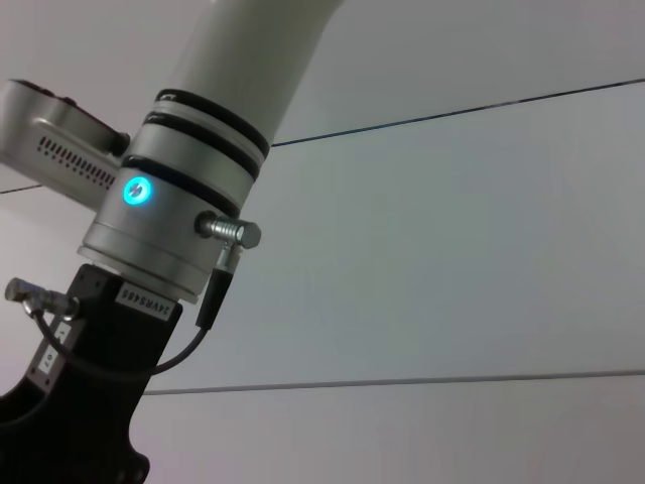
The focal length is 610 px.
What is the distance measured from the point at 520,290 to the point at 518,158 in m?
0.156

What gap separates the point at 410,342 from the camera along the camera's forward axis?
55.6 centimetres

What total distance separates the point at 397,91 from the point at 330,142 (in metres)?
0.102

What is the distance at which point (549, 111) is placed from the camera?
657 mm

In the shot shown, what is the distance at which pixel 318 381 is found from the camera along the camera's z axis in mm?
557

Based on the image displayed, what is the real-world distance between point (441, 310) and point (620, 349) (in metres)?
0.148

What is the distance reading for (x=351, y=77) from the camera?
675 mm

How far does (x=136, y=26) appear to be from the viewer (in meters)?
0.702

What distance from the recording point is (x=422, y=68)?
651mm

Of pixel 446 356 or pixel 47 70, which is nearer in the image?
pixel 446 356

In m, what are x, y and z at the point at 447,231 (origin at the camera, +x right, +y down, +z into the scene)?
(0.132, -0.013, 0.615)

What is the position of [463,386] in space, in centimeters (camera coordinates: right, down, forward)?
(12.5, 12.0, 52.2)

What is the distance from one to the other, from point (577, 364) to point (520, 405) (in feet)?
0.194

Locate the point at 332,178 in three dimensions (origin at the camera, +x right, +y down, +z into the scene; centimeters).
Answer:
(1.9, -7.5, 69.6)

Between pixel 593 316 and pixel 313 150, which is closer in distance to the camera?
pixel 593 316

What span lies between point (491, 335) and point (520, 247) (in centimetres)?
9.7

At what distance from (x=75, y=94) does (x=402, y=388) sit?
561 millimetres

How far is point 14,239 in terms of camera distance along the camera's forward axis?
82.2 cm

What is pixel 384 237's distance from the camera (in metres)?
0.631

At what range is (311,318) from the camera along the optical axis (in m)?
0.598

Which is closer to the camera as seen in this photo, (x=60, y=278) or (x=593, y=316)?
(x=593, y=316)
